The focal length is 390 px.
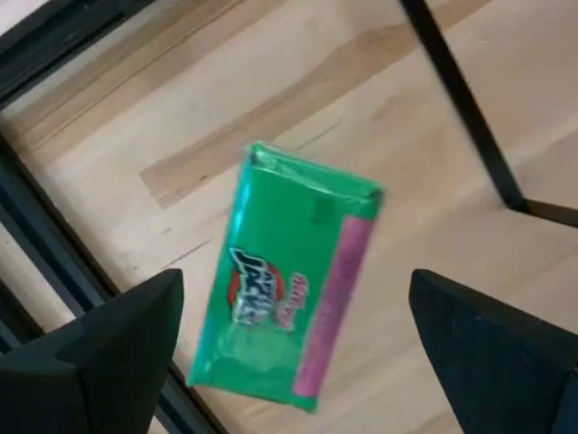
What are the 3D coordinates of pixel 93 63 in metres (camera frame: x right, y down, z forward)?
(-0.105, -0.082, 0.203)

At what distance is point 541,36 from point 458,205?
3.98 inches

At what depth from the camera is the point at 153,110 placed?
8.28 inches

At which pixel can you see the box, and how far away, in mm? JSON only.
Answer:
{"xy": [285, 285], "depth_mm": 102}

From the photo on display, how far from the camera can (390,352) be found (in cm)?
25.2

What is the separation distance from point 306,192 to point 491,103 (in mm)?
179

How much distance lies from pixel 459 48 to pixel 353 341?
0.181 meters

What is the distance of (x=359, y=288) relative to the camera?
0.242 m

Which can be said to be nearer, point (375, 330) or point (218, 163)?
point (218, 163)

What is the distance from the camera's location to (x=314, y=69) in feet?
0.703

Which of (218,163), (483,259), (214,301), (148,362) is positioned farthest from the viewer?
(483,259)

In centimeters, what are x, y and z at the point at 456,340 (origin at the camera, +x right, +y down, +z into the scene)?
(3.6, 2.7, 8.6)

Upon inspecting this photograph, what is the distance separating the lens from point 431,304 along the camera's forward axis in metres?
0.097

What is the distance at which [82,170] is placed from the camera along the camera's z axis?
213mm

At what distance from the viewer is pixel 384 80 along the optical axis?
0.219m

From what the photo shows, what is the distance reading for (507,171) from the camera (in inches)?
9.26

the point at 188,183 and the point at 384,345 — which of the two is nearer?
the point at 188,183

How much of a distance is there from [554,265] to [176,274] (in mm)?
246
